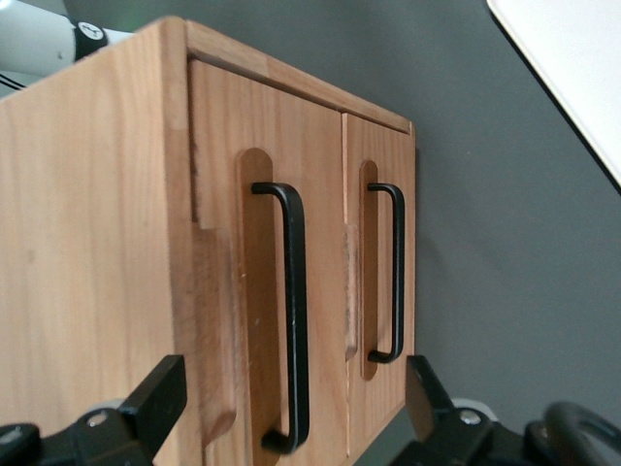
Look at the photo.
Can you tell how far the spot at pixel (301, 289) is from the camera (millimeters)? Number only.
214
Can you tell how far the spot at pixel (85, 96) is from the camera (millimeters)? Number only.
209
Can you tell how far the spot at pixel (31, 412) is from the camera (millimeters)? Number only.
279
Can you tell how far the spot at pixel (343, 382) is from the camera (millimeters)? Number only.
321
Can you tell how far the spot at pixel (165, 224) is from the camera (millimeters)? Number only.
181
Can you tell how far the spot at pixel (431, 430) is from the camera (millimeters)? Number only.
99
